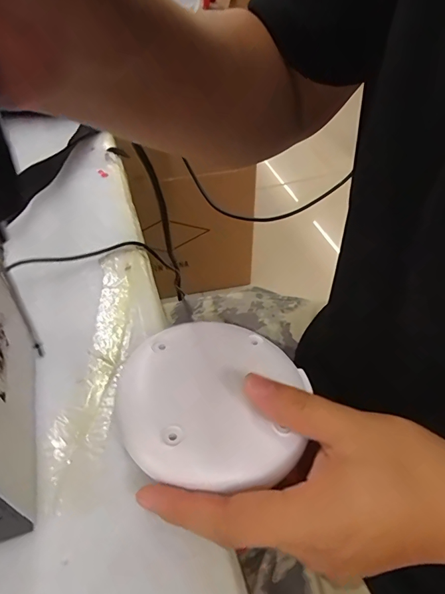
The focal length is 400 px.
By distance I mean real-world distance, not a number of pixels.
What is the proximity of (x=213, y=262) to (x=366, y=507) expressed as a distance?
110.9cm

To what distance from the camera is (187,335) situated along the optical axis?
0.249 metres

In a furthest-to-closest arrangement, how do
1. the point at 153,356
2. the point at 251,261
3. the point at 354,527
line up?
the point at 251,261, the point at 153,356, the point at 354,527

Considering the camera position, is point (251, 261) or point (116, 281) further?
point (251, 261)

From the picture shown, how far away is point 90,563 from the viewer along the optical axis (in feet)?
0.584

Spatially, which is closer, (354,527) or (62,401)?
(354,527)

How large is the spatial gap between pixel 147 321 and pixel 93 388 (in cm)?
5.8

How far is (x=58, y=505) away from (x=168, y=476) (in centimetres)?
5.8

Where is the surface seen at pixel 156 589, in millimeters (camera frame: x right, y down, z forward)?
(-29, 126, 171)

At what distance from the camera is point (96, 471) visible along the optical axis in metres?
0.205

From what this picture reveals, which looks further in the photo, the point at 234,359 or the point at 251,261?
the point at 251,261

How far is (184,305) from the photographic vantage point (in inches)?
20.63

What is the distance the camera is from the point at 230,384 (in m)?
0.221

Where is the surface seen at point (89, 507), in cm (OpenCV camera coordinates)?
(-6.5, 10.3, 19.4)

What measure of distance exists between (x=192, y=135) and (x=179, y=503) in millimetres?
195

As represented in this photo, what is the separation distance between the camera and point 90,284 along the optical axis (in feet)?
0.987

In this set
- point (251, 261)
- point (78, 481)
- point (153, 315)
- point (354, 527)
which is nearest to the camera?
point (354, 527)

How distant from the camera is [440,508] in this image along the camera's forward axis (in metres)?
0.167

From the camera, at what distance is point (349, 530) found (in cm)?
16.4

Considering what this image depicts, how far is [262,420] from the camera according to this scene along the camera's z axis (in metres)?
0.208

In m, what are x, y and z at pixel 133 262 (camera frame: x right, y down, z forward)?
(-0.071, -0.028, 0.317)

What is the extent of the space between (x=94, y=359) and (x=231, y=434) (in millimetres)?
106

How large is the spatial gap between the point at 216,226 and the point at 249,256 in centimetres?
19.9
